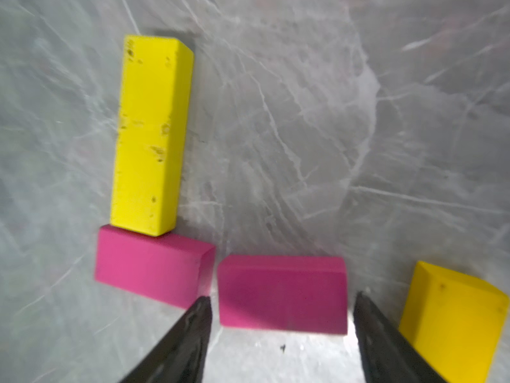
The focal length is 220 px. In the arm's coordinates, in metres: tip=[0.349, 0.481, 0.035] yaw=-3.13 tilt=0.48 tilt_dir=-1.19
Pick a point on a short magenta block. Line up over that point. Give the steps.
Short magenta block: at (281, 295)
Going straight down, the gripper lands at: (275, 309)
Gap right in the picture ≈ 0.003 m
Gap up in the picture ≈ 0.007 m
Picture right, in the arm's axes = (cos(yaw), sin(yaw)) = (cos(-3.13), sin(-3.13)) = (-1.000, -0.012)
Picture up, in the arm's axes = (-sin(yaw), cos(yaw)) = (0.012, -1.000)
Move = gap right × picture right + gap up × picture up = 0.003 × (-1.000, -0.012) + 0.007 × (0.012, -1.000) = (-0.003, -0.007) m
Goal = tip + move = (0.349, 0.481) + (-0.003, -0.007) = (0.346, 0.474) m
Length of the move = √((-0.003)² + (-0.007)²) = 0.008 m
Lined up already (within 0.02 m)? 0.008 < 0.02, so yes
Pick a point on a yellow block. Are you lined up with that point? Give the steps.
Yellow block: at (452, 317)
Going straight down, the gripper lands at: (275, 309)
Gap right in the picture ≈ 0.071 m
Gap up in the picture ≈ 0.001 m
Picture right, in the arm's axes = (cos(yaw), sin(yaw)) = (cos(-3.13), sin(-3.13)) = (-1.000, -0.012)
Picture up, in the arm's axes = (-sin(yaw), cos(yaw)) = (0.012, -1.000)
Move = gap right × picture right + gap up × picture up = 0.071 × (-1.000, -0.012) + 0.001 × (0.012, -1.000) = (-0.071, -0.002) m
Goal = tip + move = (0.349, 0.481) + (-0.071, -0.002) = (0.278, 0.479) m
Length of the move = √((-0.071)² + (-0.002)²) = 0.071 m
Lined up (within 0.02 m)? 0.071 ≥ 0.02, so no
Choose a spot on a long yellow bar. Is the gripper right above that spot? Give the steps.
Long yellow bar: at (149, 137)
Going straight down, the gripper lands at: (275, 309)
Gap right in the picture ≈ -0.062 m
Gap up in the picture ≈ 0.073 m
Picture right, in the arm's axes = (cos(yaw), sin(yaw)) = (cos(-3.13), sin(-3.13)) = (-1.000, -0.012)
Picture up, in the arm's axes = (-sin(yaw), cos(yaw)) = (0.012, -1.000)
Move = gap right × picture right + gap up × picture up = -0.062 × (-1.000, -0.012) + 0.073 × (0.012, -1.000) = (0.063, -0.072) m
Goal = tip + move = (0.349, 0.481) + (0.063, -0.072) = (0.412, 0.409) m
Length of the move = √(0.063² + (-0.072)²) = 0.096 m
Lined up (within 0.02 m)? 0.096 ≥ 0.02, so no
